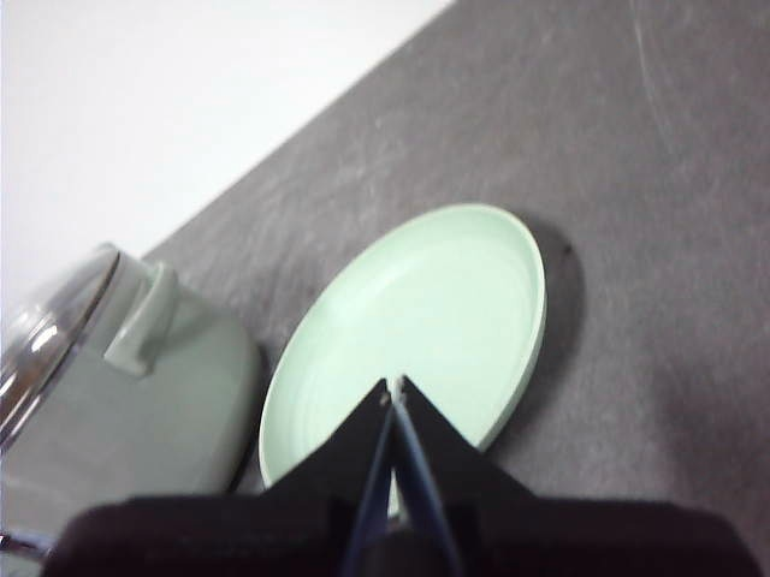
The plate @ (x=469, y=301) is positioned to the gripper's right.
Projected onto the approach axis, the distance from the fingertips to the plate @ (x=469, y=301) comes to 0.170 m.
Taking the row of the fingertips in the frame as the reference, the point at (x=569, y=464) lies below it.
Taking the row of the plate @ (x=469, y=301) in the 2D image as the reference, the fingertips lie below it.
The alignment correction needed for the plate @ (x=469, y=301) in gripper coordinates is 0.043 m to the right and 0.047 m down.
